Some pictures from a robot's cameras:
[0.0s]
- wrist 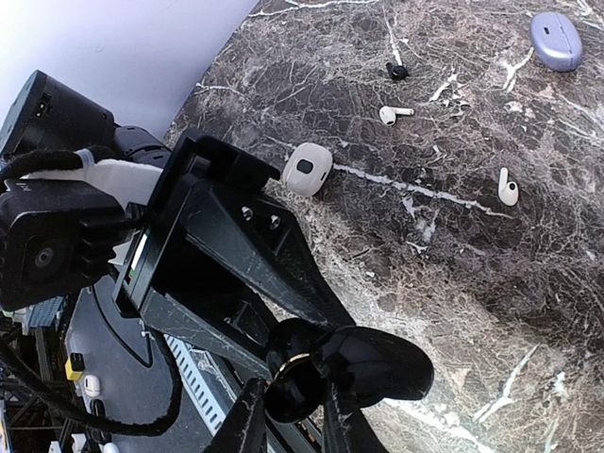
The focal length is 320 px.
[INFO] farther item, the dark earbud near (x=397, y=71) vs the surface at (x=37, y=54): surface at (x=37, y=54)
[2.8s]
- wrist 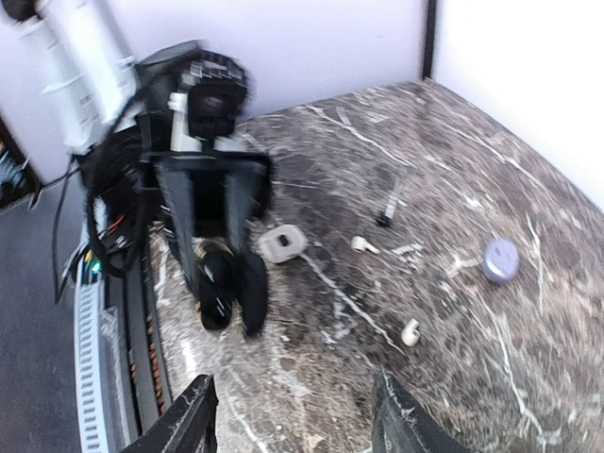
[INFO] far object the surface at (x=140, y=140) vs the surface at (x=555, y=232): surface at (x=555, y=232)
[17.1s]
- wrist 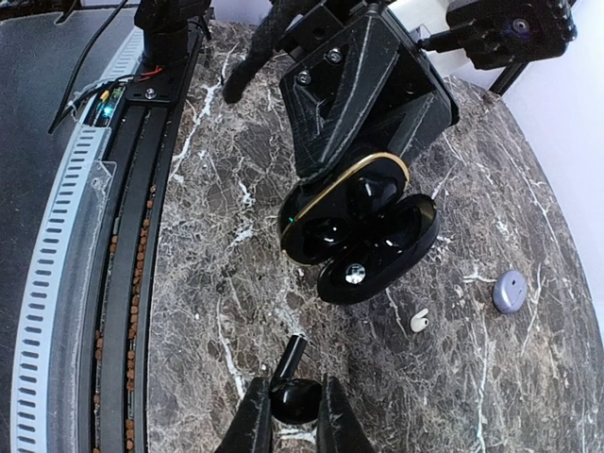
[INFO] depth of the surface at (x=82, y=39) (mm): 393
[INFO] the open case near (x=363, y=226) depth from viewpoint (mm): 113
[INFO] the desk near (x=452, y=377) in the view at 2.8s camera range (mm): 277
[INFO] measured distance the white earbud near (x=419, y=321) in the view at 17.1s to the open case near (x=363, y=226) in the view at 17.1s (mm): 231
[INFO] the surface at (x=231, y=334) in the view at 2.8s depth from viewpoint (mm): 339
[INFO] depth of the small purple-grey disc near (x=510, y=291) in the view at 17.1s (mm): 329
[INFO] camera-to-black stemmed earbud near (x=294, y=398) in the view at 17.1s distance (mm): 83
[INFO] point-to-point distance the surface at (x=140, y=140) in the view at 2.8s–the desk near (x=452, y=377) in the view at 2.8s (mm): 396
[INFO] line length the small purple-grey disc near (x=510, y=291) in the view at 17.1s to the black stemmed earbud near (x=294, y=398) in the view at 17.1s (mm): 363
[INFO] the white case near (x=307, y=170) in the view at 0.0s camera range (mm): 303
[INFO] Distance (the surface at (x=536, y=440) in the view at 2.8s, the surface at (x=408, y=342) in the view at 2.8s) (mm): 184
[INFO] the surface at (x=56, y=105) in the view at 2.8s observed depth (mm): 312
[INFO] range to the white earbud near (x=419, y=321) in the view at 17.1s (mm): 298
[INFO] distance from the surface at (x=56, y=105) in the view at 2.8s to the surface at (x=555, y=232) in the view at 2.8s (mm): 712
